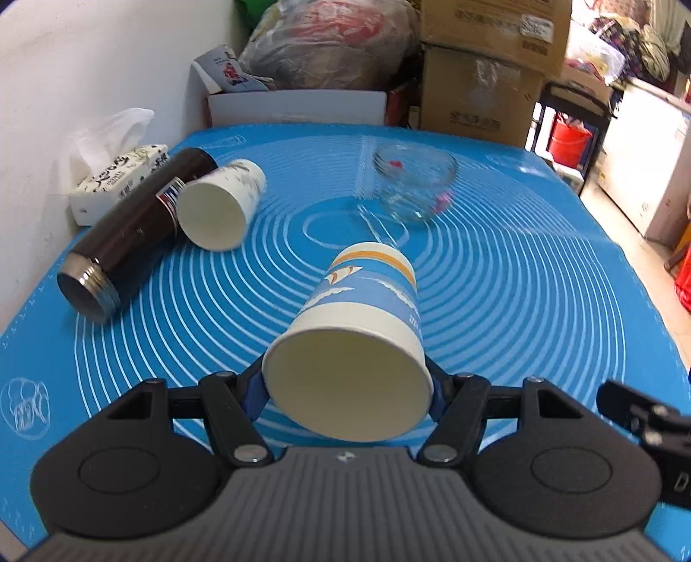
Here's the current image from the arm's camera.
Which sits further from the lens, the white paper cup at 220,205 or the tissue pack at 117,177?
the tissue pack
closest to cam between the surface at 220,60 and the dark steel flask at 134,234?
the dark steel flask at 134,234
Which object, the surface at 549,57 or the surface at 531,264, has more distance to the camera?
the surface at 549,57
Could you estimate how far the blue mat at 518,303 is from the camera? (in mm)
235 mm
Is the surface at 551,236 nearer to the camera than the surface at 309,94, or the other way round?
the surface at 551,236
